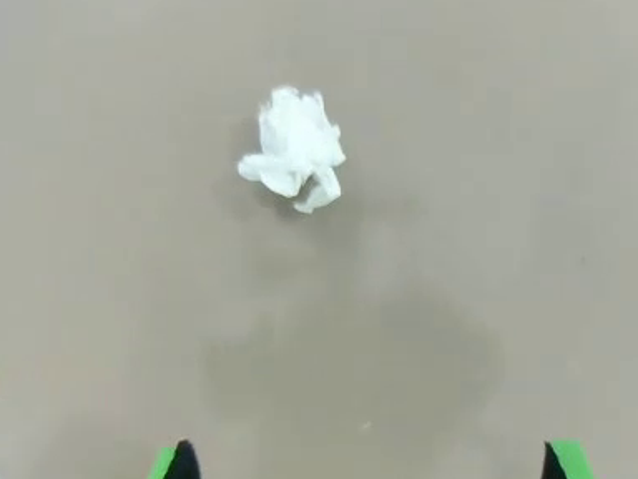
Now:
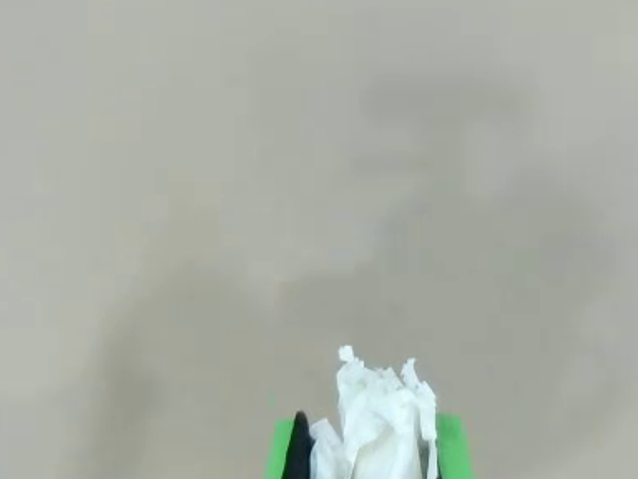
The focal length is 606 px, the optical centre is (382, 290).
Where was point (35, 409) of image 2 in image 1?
[74, 400]
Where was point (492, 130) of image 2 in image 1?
[496, 76]
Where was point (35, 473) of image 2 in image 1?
[74, 473]
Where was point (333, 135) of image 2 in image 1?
[362, 91]
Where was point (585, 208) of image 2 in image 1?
[583, 135]
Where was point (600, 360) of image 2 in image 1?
[619, 266]
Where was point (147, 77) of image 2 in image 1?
[184, 55]
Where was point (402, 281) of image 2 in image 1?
[439, 213]
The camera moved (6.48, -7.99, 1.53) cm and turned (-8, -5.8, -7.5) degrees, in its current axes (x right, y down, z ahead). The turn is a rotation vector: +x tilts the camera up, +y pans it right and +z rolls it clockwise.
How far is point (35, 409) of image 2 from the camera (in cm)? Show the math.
Same point in image 1: (74, 400)
Lens distortion: too large to triangulate
Depth ≈ 33.6 cm
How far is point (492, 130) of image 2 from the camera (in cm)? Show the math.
Same point in image 1: (496, 76)
Lens distortion: too large to triangulate
Depth ≈ 29.7 cm
